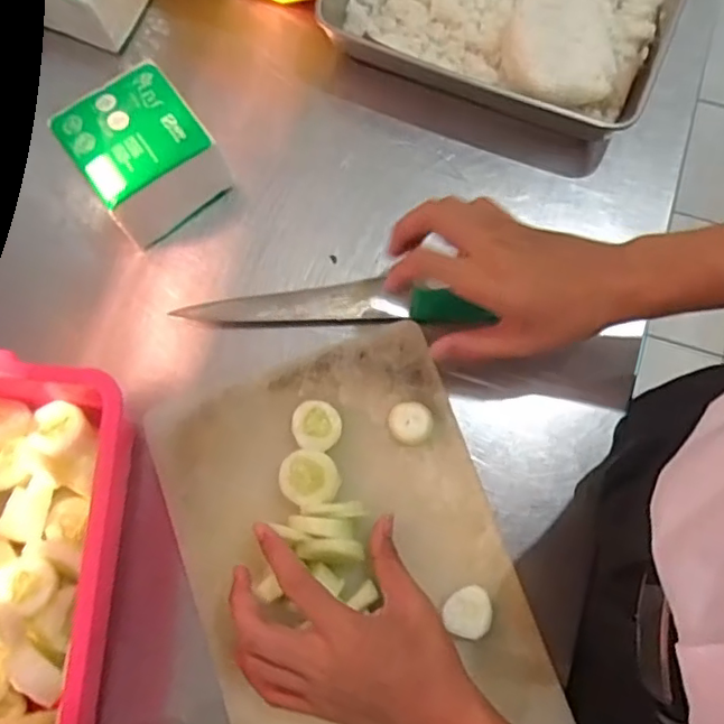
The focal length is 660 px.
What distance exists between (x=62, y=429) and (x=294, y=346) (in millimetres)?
179

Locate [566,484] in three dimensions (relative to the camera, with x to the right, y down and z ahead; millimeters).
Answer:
(159, 95, 512)

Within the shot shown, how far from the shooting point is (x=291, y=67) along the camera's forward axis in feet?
1.953

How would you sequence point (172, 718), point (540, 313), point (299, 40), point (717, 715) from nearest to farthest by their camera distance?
point (717, 715) → point (540, 313) → point (172, 718) → point (299, 40)

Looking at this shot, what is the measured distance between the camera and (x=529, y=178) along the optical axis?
1.889ft

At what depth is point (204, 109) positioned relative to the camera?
59.5 cm

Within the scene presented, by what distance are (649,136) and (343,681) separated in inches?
19.76

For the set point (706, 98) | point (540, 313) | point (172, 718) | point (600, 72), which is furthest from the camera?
point (706, 98)

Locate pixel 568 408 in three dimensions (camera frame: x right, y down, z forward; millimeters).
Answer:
(163, 37, 519)

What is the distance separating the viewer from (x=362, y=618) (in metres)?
0.423

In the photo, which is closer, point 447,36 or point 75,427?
point 75,427

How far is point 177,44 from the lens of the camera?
1.988 ft

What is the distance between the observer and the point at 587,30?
21.30 inches

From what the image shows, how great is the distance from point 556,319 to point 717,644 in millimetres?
214

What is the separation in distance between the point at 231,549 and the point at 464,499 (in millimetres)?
177

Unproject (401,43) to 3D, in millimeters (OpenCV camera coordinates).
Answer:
(35, -280, 580)

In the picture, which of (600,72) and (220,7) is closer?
(600,72)

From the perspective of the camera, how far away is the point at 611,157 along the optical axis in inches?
22.46

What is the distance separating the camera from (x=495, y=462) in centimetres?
51.2

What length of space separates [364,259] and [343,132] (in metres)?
0.121

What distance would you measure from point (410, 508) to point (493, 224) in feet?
0.708

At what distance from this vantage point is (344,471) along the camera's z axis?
49.6cm

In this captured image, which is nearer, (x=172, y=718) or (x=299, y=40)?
(x=172, y=718)
